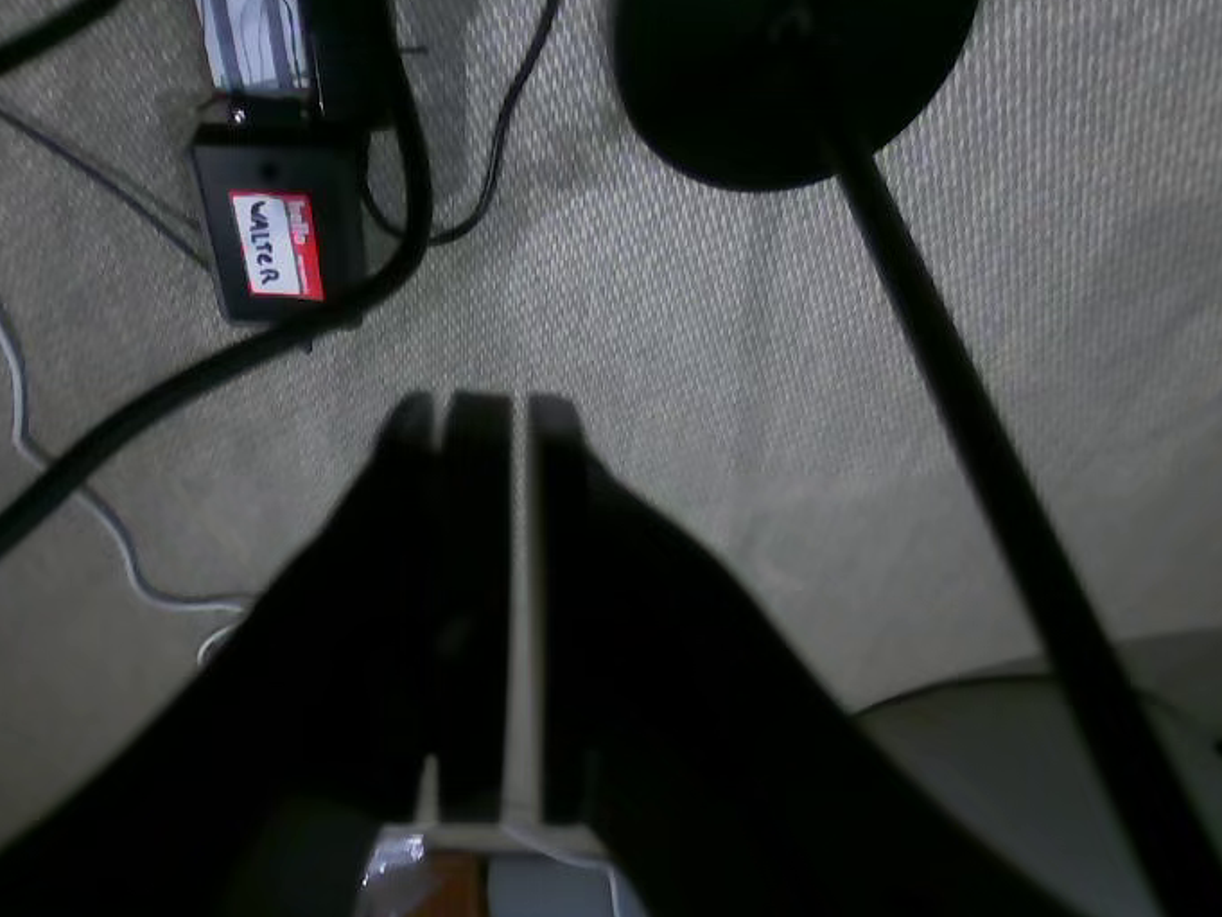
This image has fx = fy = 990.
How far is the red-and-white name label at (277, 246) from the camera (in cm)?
61.5
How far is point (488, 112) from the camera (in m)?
0.669
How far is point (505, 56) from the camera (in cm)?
64.3
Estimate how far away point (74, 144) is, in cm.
65.9
